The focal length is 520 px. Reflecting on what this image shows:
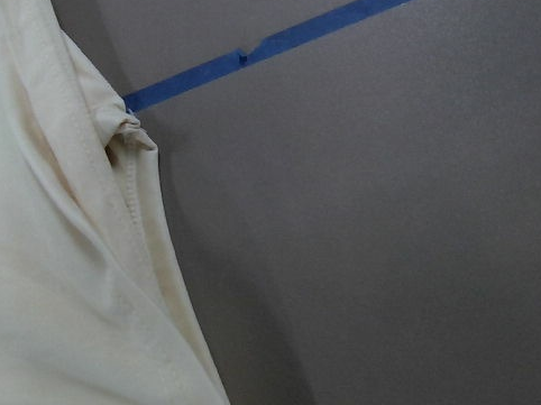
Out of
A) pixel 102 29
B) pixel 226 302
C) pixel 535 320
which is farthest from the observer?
pixel 102 29

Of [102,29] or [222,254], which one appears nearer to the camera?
[222,254]

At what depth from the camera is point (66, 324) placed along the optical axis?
0.222 m

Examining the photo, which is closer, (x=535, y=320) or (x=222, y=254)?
(x=535, y=320)

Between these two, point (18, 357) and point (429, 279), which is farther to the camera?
point (18, 357)

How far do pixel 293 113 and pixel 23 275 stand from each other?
142 mm

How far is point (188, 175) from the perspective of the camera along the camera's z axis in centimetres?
23.2

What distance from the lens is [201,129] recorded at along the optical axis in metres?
0.235

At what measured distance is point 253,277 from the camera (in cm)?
21.6

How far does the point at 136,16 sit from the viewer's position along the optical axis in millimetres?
255

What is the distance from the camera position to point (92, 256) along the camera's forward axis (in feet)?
0.724

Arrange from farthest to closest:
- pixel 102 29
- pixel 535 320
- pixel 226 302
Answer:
pixel 102 29 → pixel 226 302 → pixel 535 320

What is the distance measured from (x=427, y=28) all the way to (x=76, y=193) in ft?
0.537

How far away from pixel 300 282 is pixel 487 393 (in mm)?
76

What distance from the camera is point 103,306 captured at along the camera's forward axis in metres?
0.218

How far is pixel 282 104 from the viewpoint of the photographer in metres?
0.227

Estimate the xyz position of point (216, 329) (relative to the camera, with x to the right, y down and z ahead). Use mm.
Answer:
(-22, 52, 215)

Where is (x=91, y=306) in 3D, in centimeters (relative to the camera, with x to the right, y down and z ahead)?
(-7.6, 4.4, 22.0)

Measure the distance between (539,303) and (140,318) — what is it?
15.0 centimetres

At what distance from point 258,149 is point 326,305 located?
71 mm

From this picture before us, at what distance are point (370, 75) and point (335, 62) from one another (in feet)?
0.055

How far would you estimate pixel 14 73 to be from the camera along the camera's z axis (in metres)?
0.245

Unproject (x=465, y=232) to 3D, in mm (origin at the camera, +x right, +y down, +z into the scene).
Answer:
(73, 11, 200)
